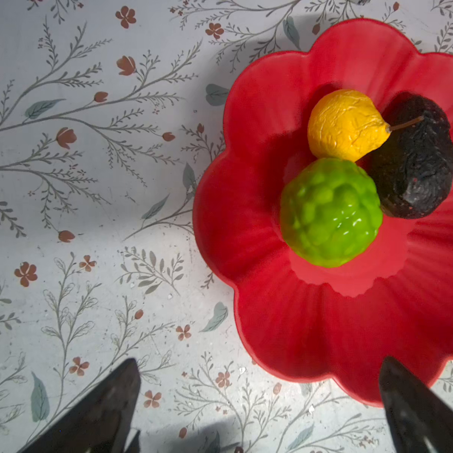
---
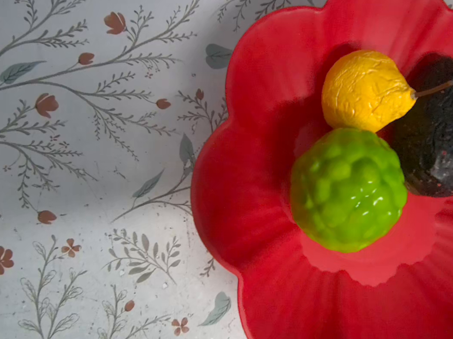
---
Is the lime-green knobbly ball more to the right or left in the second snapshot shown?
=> Right.
